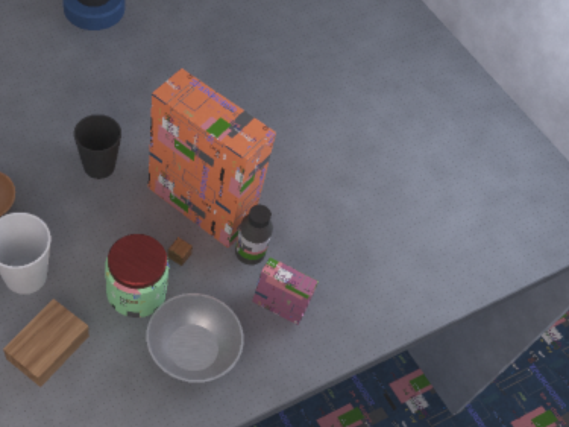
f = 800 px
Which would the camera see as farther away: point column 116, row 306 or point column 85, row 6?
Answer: point column 85, row 6
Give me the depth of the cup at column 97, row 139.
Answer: ~47.3 in
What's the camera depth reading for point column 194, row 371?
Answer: ~41.4 in
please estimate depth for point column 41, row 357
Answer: ~39.2 in
